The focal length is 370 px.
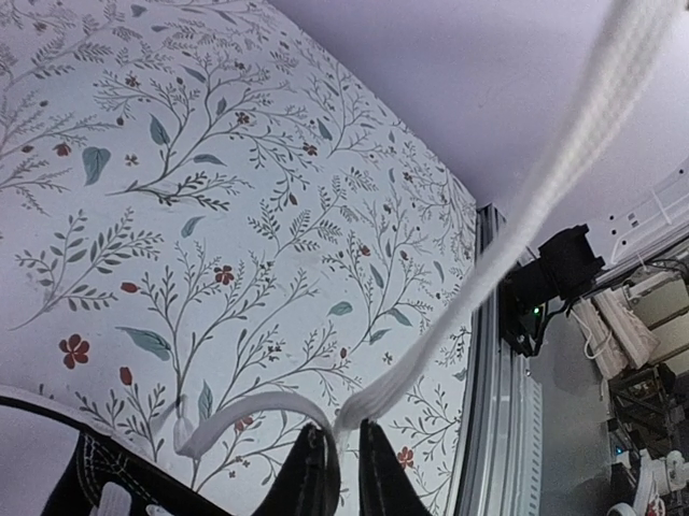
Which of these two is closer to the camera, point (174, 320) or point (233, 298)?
point (174, 320)

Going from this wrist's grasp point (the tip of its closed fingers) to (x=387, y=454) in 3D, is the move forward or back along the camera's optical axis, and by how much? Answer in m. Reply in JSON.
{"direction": "back", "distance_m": 0.019}

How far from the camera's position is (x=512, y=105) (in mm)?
530

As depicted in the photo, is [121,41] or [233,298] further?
[121,41]

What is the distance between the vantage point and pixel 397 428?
0.823ft

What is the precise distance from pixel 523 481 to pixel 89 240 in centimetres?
44.7

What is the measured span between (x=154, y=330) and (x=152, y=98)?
189mm

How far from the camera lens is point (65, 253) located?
16.1 cm

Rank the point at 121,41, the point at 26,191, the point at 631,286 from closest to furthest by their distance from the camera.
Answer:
1. the point at 26,191
2. the point at 121,41
3. the point at 631,286

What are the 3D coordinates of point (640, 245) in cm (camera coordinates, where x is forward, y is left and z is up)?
(34.1, -35.9, 0.9)

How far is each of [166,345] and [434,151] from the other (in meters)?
0.557

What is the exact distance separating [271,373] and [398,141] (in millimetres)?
402

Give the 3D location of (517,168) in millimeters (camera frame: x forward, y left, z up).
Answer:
(591, -313, 150)

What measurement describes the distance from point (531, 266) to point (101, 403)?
0.503 m

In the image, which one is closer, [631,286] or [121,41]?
[121,41]

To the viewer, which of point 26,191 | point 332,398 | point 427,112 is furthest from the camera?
point 427,112

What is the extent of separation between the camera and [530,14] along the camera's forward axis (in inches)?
16.99

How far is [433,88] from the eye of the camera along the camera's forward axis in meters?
0.553

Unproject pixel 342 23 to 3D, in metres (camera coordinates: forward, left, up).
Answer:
(0.528, -0.003, 0.381)

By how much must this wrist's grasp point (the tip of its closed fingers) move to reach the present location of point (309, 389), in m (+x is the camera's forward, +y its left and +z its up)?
(0.129, 0.021, -0.035)

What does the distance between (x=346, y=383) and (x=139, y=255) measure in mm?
158

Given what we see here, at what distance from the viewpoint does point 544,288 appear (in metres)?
0.448

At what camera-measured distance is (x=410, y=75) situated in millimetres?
551

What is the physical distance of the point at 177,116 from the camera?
0.261 metres

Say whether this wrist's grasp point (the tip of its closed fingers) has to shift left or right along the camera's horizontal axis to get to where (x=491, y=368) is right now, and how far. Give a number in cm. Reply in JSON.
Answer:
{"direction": "right", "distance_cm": 16.7}

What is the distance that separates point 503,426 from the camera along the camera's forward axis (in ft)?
1.103

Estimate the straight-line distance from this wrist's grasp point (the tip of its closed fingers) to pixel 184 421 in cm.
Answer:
11.3
